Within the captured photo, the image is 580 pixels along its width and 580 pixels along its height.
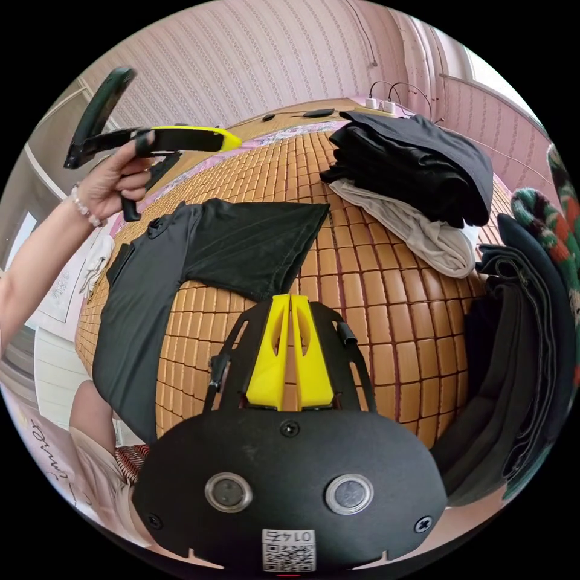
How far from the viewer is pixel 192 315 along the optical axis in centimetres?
20.5

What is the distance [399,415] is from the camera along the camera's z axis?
10.3 centimetres

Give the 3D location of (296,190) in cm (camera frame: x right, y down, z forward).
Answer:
(0.9, -17.3, 24.7)

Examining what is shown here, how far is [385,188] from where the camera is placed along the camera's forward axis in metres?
0.164

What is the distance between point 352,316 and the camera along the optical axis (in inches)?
5.86

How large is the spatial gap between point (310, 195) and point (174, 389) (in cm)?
33.5

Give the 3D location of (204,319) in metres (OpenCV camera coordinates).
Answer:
(-0.109, 0.029, 0.194)

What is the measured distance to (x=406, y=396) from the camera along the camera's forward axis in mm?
107

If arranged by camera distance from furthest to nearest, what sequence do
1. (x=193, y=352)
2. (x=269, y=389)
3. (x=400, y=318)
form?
(x=193, y=352) → (x=400, y=318) → (x=269, y=389)

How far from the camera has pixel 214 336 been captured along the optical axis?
7.12 inches

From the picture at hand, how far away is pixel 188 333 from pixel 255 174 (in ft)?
1.122

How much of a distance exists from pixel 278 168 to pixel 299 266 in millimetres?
267

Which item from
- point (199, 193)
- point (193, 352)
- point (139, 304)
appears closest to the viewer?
point (193, 352)

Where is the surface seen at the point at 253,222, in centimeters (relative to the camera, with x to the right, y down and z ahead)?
(-5.7, -10.8, 23.5)

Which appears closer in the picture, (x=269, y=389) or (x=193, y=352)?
(x=269, y=389)

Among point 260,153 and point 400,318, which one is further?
point 260,153

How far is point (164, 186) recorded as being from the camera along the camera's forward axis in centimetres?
60.8

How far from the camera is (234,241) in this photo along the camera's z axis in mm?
230

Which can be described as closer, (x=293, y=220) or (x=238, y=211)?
(x=293, y=220)

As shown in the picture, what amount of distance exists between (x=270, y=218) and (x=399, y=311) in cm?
20.0

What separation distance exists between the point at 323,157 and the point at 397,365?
0.373m

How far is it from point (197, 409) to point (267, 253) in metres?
0.205

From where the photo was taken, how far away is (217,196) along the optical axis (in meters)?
0.321
